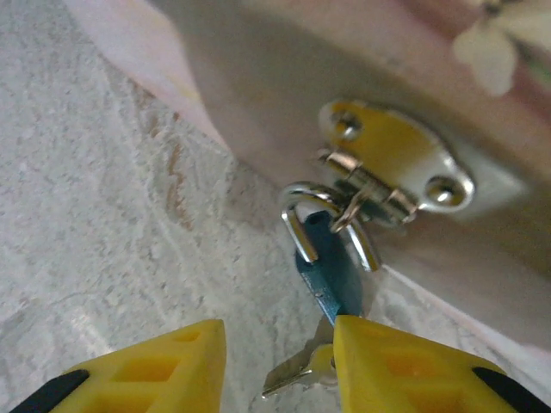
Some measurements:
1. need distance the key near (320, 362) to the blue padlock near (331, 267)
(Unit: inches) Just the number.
1.4
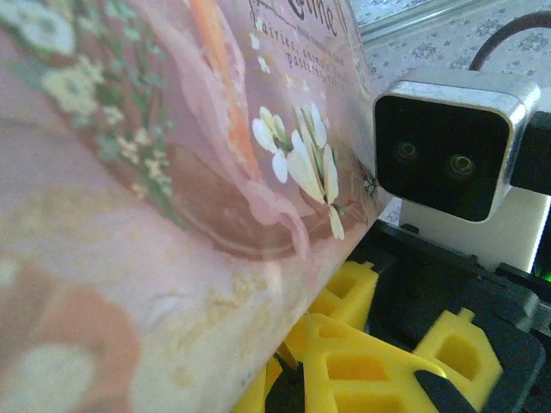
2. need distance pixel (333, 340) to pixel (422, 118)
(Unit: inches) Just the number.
2.8
